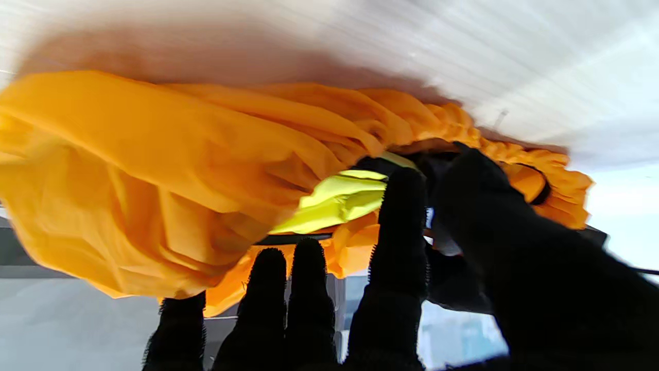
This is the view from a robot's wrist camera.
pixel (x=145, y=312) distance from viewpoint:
54 cm
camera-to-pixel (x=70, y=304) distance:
49 cm
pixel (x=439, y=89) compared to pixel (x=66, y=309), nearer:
pixel (x=439, y=89)
